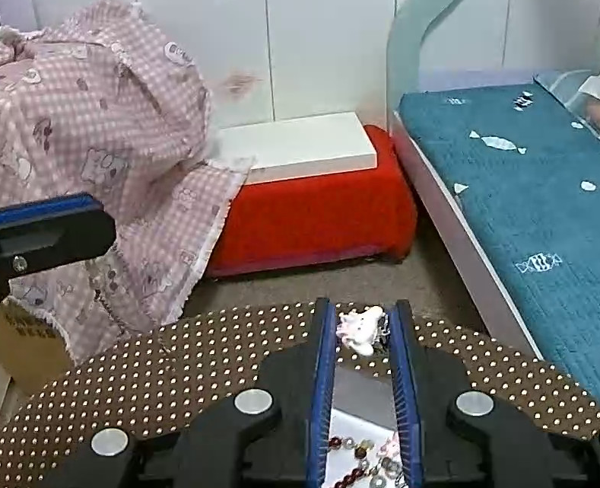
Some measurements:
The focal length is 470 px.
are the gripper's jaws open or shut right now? partly open
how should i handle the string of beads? lift it gently and avoid tugging so the string doesn't snap.
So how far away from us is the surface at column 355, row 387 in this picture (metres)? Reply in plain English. The surface at column 355, row 387 lies at roughly 0.306 m from the camera.
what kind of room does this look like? a bedroom
